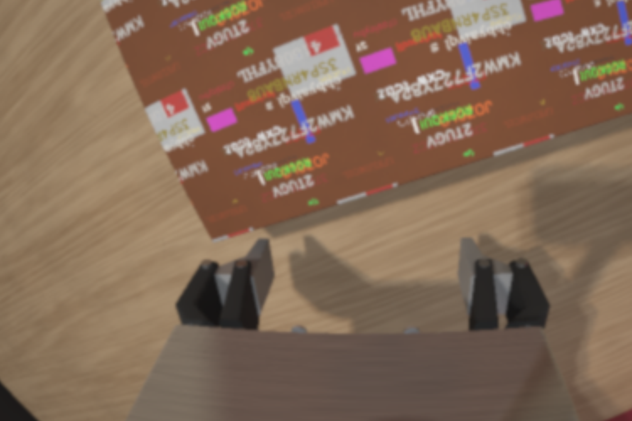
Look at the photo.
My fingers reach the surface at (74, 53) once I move 15 cm to the left, 9 cm up and 3 cm forward.
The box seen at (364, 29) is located 10 cm from the end effector's fingertips.
